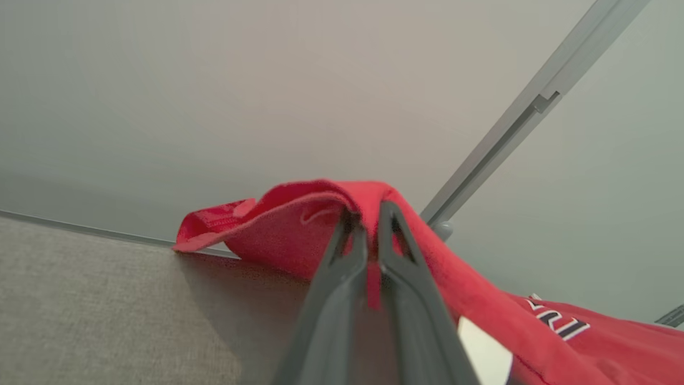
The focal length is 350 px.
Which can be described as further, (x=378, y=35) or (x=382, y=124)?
(x=382, y=124)

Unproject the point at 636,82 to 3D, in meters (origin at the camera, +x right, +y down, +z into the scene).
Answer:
(0.373, -0.138, 0.398)

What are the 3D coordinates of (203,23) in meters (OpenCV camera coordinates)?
(-0.118, -0.143, 0.298)

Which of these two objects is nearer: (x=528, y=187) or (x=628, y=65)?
(x=628, y=65)

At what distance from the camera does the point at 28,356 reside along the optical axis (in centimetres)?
14.6

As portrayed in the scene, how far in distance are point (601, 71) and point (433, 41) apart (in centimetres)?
22.7

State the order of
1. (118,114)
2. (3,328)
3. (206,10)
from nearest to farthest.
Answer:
(3,328) → (206,10) → (118,114)

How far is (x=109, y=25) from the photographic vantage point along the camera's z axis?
0.289 metres

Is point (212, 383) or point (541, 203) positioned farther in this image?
point (541, 203)

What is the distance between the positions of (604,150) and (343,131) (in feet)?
1.279

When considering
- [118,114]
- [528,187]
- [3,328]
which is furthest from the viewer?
[528,187]

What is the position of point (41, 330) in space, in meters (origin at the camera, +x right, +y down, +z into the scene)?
(-0.122, 0.056, 0.155)

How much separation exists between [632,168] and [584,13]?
12.38 inches

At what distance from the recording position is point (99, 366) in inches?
6.10

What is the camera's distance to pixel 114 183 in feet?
1.327

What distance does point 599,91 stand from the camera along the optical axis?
0.404 meters

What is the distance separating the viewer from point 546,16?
1.070ft

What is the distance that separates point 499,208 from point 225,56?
449 millimetres

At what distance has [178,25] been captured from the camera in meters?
0.296

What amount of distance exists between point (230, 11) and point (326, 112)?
134 mm

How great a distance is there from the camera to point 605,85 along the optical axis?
1.310ft

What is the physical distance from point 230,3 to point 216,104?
0.336ft

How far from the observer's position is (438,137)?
16.88 inches
